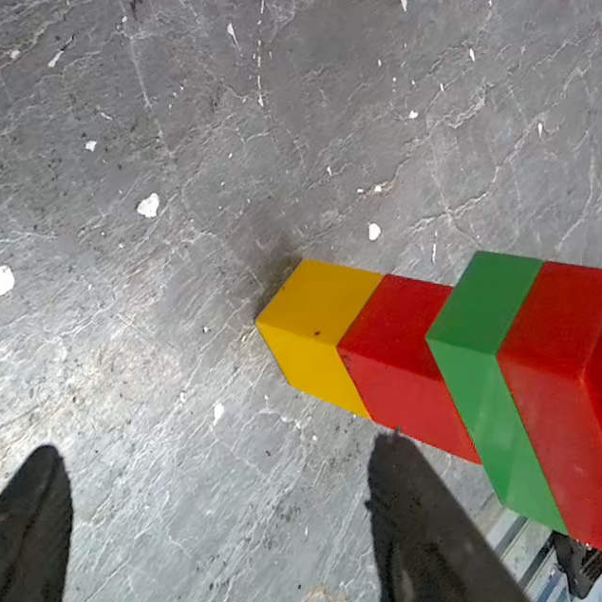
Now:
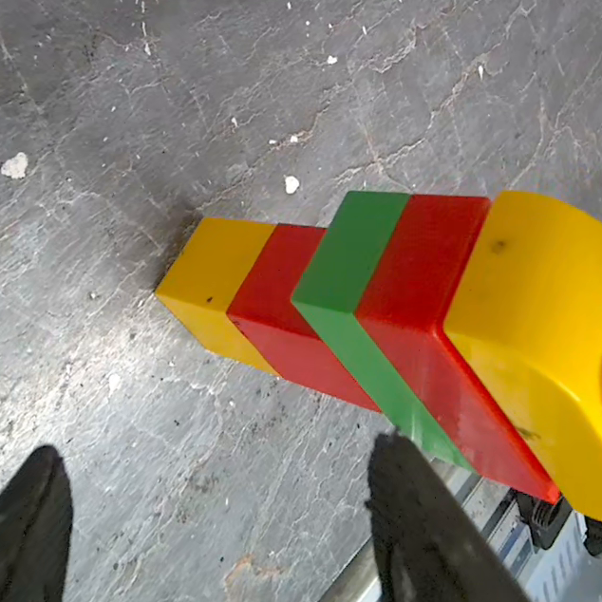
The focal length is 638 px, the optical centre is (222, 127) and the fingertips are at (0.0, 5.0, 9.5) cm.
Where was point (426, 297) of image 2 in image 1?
[571, 352]
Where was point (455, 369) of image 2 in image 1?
[592, 419]
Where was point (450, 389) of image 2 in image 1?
[575, 437]
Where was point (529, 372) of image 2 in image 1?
out of view
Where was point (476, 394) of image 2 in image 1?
out of view
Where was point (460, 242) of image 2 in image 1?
out of view
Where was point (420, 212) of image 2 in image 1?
[556, 277]
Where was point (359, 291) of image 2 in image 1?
[498, 342]
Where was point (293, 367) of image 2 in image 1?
[388, 407]
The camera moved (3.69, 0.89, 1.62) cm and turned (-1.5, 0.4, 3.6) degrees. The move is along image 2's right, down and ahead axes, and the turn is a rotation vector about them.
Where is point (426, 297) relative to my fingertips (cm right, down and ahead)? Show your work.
Match in image 1: (571, 352)
Lens distortion: small
With the camera's turn undone = (571, 352) rotated by (1.5, -0.4, -3.6) degrees = (575, 311)
Parallax in x = 575 - 426 = 149 px
Pixels from centre = 575 - 222 = 353 px
Depth = (focal length * move right - pixels from centre * move ahead) / parallax = (638 * 3.69 - 353 * 1.62) / 149 = (2354.22 - 571.86) / 149 = 1782.36 / 149 = 12.0 cm
Right of the camera ≈ 3.8 cm
Down from the camera ≈ 3.0 cm
From the fingertips = (right, down, depth) - fingertips = (3.8, 3.0, 12.0) - (0.0, 5.0, 9.5) = (3.8, -2.0, 2.5) cm
Between the fingers? no
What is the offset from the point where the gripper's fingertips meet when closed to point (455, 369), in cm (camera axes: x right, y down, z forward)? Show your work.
Match in image 1: (592, 419)
Lens distortion: small
With the camera's turn undone = (592, 419) rotated by (1.5, -0.4, -3.6) degrees = (599, 375)
Parallax in x = 599 - 455 = 144 px
Pixels from centre = 599 - 222 = 377 px
Depth = (focal length * move right - pixels from centre * move ahead) / parallax = (638 * 3.69 - 377 * 1.62) / 144 = (2354.22 - 610.74) / 144 = 1743.48 / 144 = 12.1 cm
Right of the camera ≈ 4.4 cm
Down from the camera ≈ 4.3 cm
From the fingertips = (right, down, depth) - fingertips = (4.4, 4.3, 12.1) - (0.0, 5.0, 9.5) = (4.4, -0.7, 2.6) cm
Between the fingers? no
